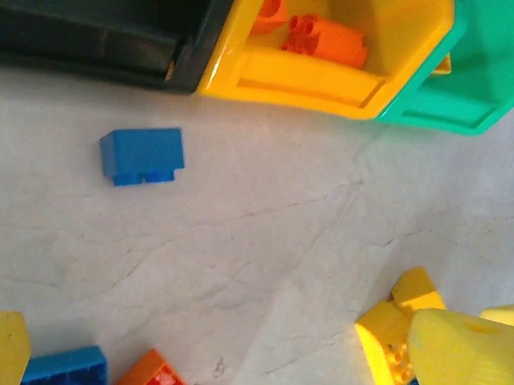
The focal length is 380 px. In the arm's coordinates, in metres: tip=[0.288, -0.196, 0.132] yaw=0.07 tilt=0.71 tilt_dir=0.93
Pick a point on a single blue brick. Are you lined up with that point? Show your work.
Single blue brick: at (142, 156)
Going straight down, the gripper lands at: (105, 270)
Offset right in the picture ~ 0.008 m
Offset up in the picture ~ 0.054 m
Picture right, in the arm's axes = (cos(yaw), sin(yaw)) = (cos(0.07), sin(0.07)) = (0.998, 0.070)
Picture up, in the arm's axes = (-sin(yaw), cos(yaw)) = (-0.070, 0.998)
Move = offset right * picture right + offset up * picture up = 0.008 * (0.998, 0.070) + 0.054 * (-0.070, 0.998) = (0.004, 0.054) m
Goal = tip + move = (0.288, -0.196) + (0.004, 0.054) = (0.292, -0.142) m
Length of the move = sqrt(0.004**2 + 0.054**2) = 0.054 m
Lined up (within 0.02 m)? 0.054 >= 0.02, so no
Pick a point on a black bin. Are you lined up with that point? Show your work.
Black bin: at (75, 21)
Going straight down, the gripper lands at: (105, 270)
Offset right in the picture ~ -0.024 m
Offset up in the picture ~ 0.101 m
Picture right, in the arm's axes = (cos(yaw), sin(yaw)) = (cos(0.07), sin(0.07)) = (0.998, 0.070)
Picture up, in the arm's axes = (-sin(yaw), cos(yaw)) = (-0.070, 0.998)
Move = offset right * picture right + offset up * picture up = -0.024 * (0.998, 0.070) + 0.101 * (-0.070, 0.998) = (-0.031, 0.099) m
Goal = tip + move = (0.288, -0.196) + (-0.031, 0.099) = (0.257, -0.097) m
Length of the move = sqrt((-0.031)**2 + 0.099**2) = 0.104 m
Lined up (within 0.02 m)? 0.104 >= 0.02, so no
